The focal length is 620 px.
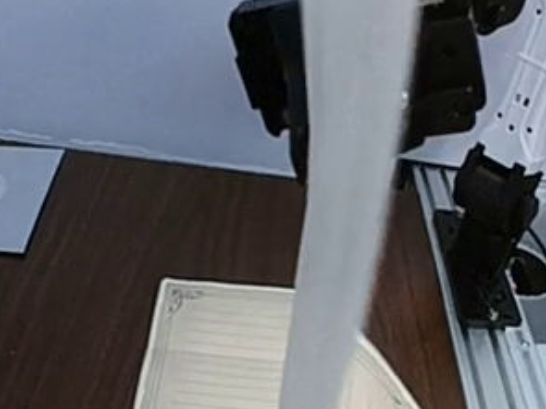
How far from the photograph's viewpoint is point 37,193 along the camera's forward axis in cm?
71.1

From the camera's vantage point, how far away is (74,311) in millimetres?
569

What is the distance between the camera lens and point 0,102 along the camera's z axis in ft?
2.733

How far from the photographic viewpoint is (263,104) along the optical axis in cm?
28.0

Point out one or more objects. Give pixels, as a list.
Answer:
- sheet (356, 160)
- held letter (352, 102)

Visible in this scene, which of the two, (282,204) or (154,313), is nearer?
(154,313)

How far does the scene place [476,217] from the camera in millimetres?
629

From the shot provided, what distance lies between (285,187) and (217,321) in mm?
253

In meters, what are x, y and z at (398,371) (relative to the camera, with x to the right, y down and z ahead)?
(0.115, 0.154, 0.554)

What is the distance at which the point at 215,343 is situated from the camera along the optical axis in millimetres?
556

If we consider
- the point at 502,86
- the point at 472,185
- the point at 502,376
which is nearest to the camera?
the point at 502,376

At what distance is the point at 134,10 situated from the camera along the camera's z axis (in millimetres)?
751

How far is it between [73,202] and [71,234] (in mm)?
59

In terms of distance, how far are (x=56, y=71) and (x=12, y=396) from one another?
47.9cm

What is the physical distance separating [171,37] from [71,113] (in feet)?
0.615

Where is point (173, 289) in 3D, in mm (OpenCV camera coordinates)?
(-97, 83, 600)

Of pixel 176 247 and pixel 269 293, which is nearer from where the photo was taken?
pixel 269 293

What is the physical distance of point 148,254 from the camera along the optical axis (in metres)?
0.652
